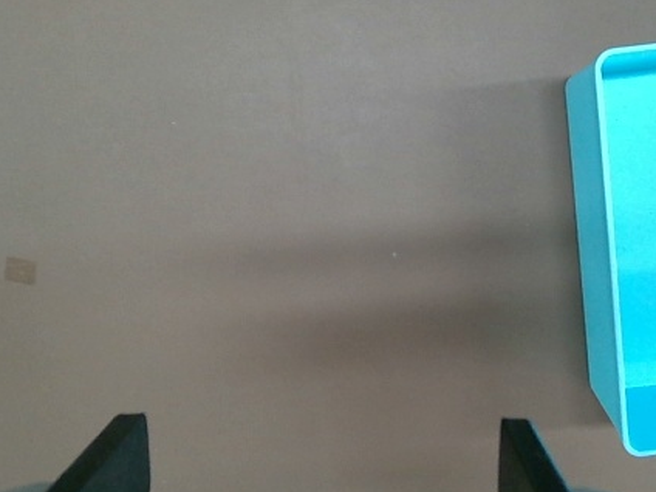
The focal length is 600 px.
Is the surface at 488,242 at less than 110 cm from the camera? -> Yes
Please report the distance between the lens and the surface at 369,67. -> 53.0 cm
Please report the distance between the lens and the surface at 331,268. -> 56.4 cm
